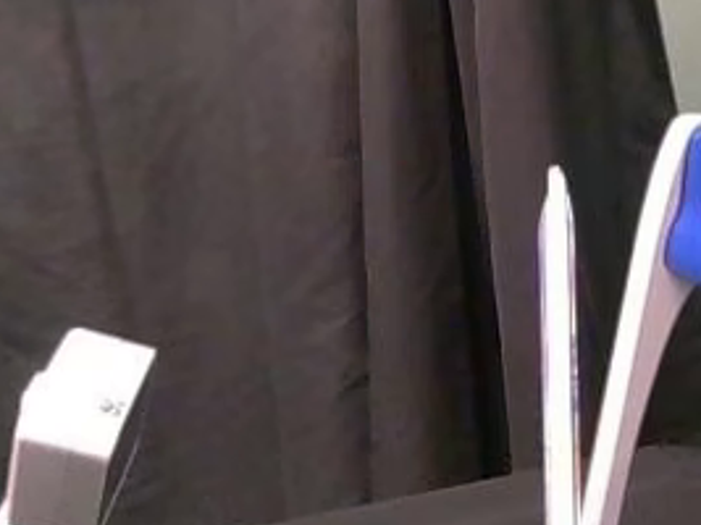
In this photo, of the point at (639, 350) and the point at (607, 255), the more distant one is the point at (607, 255).
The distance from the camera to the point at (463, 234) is 1.029 metres.
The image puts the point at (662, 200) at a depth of 0.480 metres.
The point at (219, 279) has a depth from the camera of 1.226 metres.
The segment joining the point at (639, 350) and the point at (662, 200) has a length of 0.074 metres.
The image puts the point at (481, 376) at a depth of 1.059 metres.
